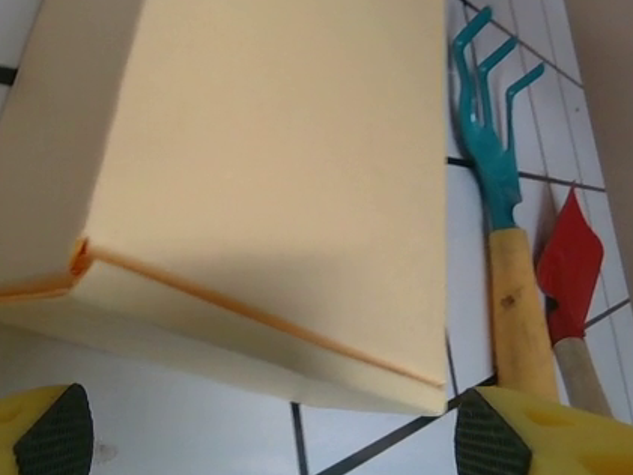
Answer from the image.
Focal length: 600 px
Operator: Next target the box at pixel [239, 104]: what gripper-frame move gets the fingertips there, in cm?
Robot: left 0.6, up 4.0, forward 3.3
